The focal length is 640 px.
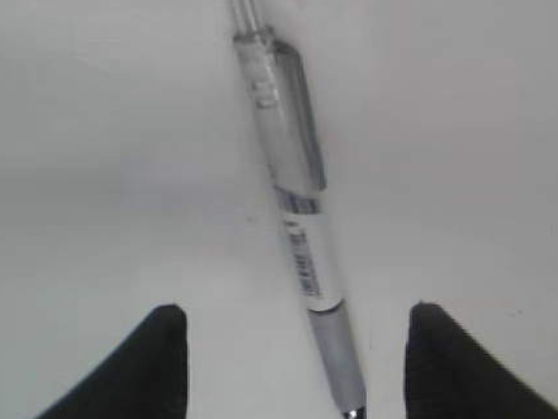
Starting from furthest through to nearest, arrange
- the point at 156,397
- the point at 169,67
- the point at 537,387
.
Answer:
the point at 537,387 > the point at 169,67 > the point at 156,397

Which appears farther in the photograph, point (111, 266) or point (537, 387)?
point (537, 387)

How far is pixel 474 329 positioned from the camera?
0.214 meters

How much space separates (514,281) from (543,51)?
0.243ft

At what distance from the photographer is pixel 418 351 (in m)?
0.110

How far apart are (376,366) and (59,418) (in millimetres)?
147

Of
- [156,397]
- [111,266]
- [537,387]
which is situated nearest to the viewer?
[156,397]

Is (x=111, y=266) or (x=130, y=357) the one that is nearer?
(x=130, y=357)

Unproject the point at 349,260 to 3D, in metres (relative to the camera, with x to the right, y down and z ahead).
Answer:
(0.021, 0.016, 0.196)

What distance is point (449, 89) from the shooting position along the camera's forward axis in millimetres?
177

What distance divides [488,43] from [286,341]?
108mm

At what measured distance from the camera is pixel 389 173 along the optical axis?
0.185 m

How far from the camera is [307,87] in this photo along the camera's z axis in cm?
17.1

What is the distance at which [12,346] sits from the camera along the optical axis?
19.5 cm

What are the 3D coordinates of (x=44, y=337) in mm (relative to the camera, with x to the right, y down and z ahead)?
(-70, 38, 194)

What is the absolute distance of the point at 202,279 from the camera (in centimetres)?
19.3

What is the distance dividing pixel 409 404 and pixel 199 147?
9.0 cm

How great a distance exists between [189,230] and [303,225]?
3.4 centimetres

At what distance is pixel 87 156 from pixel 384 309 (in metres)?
0.102

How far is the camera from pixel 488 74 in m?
0.176

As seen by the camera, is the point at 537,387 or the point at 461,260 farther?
the point at 537,387

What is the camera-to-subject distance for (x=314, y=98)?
173 millimetres

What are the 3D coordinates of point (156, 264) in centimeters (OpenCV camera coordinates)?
(-3.6, 1.6, 18.8)
